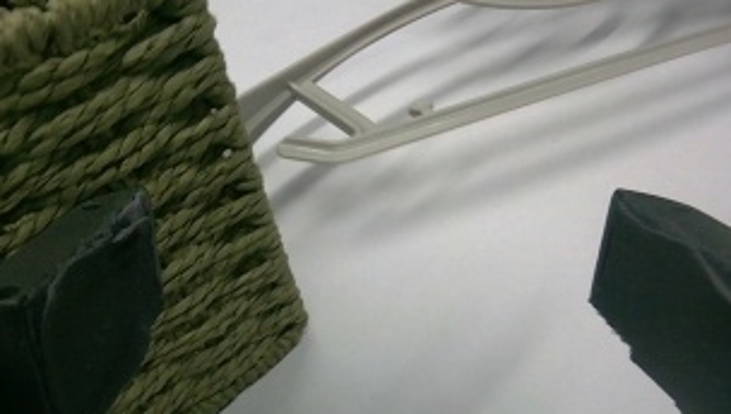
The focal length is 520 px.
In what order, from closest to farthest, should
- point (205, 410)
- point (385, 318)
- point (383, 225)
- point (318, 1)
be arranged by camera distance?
point (205, 410)
point (385, 318)
point (383, 225)
point (318, 1)

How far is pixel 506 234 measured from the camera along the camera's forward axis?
201mm

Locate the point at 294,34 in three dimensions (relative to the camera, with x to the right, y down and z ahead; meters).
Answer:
(-0.050, -0.119, 0.366)

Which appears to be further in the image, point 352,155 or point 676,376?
point 352,155

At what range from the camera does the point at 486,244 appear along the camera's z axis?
0.198 metres

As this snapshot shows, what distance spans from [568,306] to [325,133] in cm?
14.7

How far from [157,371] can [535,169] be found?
0.169 meters

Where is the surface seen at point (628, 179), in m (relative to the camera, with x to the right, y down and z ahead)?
(0.107, -0.011, 0.218)

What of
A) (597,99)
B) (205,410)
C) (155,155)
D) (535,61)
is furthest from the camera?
(535,61)

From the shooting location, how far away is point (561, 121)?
0.828ft

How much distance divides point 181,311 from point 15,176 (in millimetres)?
55

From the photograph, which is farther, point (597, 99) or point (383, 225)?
point (597, 99)

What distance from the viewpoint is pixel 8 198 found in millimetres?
92

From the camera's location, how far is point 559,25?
329 mm

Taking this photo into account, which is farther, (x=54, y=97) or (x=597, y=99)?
(x=597, y=99)

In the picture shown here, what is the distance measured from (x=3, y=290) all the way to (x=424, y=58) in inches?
11.19

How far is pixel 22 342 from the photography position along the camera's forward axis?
60 millimetres

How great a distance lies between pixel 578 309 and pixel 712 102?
14.6 cm

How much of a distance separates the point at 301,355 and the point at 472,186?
10.3cm

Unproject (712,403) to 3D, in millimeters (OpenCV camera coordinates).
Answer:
(47, 27, 71)

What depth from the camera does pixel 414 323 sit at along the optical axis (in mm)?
175

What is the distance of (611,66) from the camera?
0.911 ft

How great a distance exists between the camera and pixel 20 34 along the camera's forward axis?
0.083 metres
